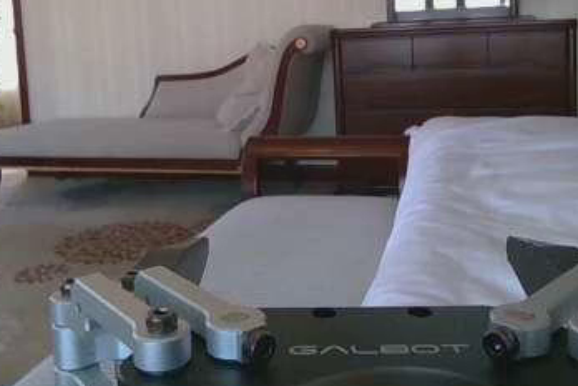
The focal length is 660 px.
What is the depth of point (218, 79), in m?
3.780
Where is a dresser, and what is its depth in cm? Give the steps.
Location: (404, 75)
Endpoints: (334, 80), (574, 71)
Apparent size = sqrt((574 - 334)^2 + (80 - 71)^2) = 240 px
Physical size: about 114.0 cm
Depth = focal length * physical size / apparent size = 660 * 114.0 / 240 = 313.5 cm
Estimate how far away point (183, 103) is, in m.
3.833
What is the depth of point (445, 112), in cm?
317.2
